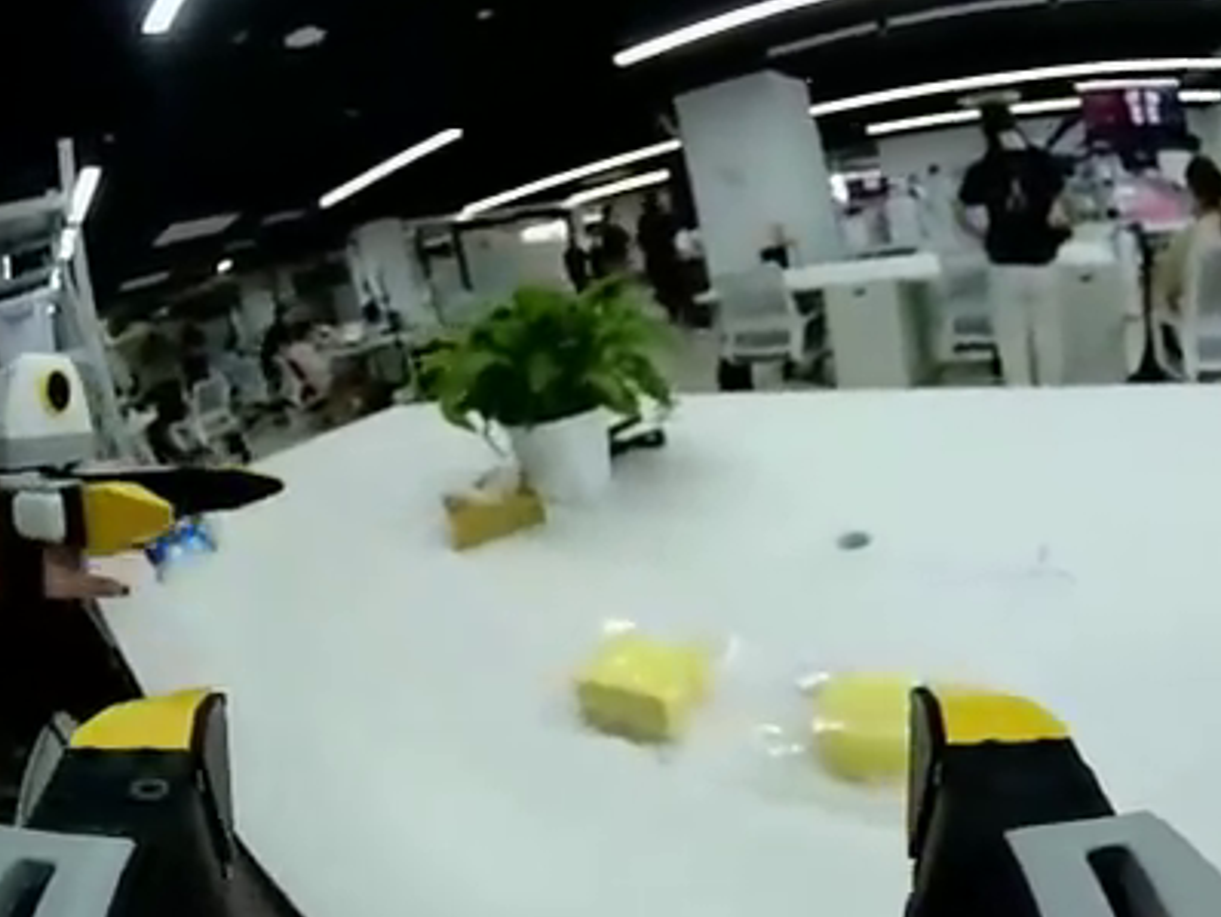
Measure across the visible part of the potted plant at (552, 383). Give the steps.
True size: about 26.9 cm
Edges: (505, 431), (637, 299)
Size in the image = sqrt((637 - 505)^2 + (431 - 299)^2) = 187 px
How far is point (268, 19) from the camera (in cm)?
262.5
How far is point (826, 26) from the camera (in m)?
4.368
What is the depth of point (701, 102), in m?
5.426
